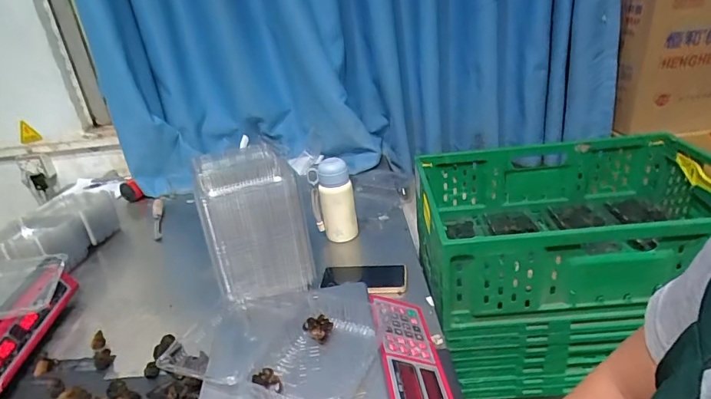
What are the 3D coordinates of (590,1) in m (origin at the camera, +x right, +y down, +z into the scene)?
(0.633, -0.536, 1.196)

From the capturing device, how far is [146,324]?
831 mm

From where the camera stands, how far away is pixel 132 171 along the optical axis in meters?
1.58

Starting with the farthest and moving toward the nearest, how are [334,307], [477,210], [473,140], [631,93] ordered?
[473,140], [631,93], [477,210], [334,307]

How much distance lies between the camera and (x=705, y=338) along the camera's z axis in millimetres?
233

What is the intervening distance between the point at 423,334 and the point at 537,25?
3.287 ft

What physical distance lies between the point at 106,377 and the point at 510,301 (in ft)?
2.24

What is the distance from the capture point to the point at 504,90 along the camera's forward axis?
4.456 feet

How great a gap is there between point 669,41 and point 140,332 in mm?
1411

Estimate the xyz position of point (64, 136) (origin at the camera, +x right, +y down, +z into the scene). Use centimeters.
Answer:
(-108.4, -23.3, 164.9)

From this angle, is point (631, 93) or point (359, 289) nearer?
point (359, 289)

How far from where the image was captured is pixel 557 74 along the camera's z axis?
1.29 metres

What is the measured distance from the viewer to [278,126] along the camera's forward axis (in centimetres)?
155.0

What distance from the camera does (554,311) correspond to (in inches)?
30.78

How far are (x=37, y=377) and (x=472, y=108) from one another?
126.7 cm

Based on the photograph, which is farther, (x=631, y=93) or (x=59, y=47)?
(x=59, y=47)

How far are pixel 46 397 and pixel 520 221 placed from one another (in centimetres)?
102.3

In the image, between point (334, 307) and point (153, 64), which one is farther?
point (153, 64)

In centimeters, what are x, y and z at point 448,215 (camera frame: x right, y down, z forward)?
(23.1, 4.1, 110.4)

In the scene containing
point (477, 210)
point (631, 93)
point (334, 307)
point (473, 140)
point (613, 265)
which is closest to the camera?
point (334, 307)

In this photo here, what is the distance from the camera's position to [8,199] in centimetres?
165.9

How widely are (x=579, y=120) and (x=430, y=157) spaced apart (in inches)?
22.92

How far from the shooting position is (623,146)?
105.1 centimetres
